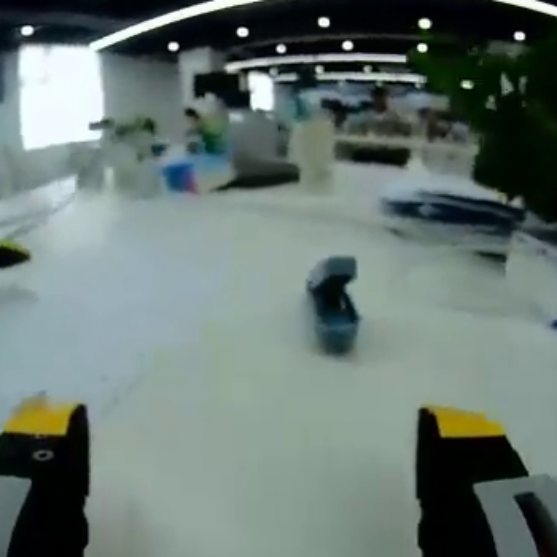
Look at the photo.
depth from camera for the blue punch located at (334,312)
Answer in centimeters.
~20.5 centimeters
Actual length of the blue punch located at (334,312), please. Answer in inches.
~2.3 inches
